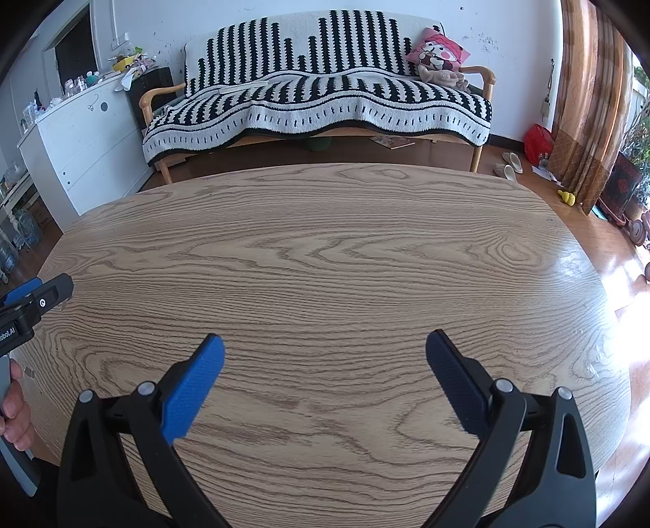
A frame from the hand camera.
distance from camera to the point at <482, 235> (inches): 11.0
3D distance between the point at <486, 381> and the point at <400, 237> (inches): 9.0
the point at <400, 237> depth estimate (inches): 11.1
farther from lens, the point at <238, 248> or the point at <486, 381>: point at <238, 248>
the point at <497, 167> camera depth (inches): 48.3
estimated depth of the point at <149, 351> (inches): 7.8
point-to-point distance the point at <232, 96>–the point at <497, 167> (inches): 61.0
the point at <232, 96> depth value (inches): 32.7
